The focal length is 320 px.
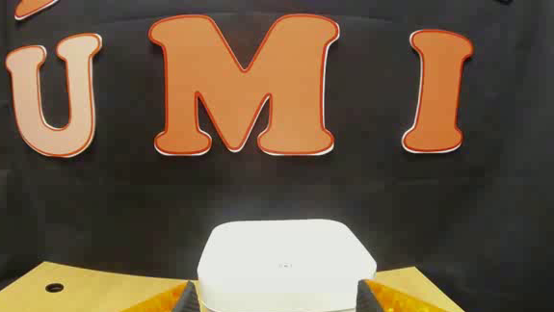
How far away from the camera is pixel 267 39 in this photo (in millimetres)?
524

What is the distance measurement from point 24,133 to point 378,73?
794 millimetres

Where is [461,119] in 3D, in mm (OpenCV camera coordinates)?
(407, -89, 587)

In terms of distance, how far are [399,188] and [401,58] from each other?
30.8cm

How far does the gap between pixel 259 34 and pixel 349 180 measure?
367 millimetres

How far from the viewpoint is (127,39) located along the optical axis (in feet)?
1.668

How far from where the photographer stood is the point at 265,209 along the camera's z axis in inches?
24.30

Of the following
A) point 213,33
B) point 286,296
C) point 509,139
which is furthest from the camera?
point 509,139

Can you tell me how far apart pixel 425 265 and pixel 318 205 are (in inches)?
15.49

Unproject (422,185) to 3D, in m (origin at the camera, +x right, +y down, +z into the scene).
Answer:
(0.322, 0.074, 0.627)

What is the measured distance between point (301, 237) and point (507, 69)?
2.124 feet

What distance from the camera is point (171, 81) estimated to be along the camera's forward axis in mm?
532

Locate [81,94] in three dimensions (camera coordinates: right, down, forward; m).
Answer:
(-0.401, -0.142, 0.531)

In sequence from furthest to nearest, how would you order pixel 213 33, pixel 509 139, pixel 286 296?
pixel 509 139, pixel 213 33, pixel 286 296

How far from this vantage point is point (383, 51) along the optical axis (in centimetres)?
54.5

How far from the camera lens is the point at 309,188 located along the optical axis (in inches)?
24.03

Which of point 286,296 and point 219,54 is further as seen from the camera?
point 219,54

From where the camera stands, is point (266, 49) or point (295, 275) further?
point (266, 49)

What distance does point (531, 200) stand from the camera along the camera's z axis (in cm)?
55.1

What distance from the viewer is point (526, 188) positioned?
1.845ft

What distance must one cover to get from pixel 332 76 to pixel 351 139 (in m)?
0.141

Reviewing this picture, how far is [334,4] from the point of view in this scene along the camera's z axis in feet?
1.694

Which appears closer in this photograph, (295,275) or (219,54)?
(295,275)
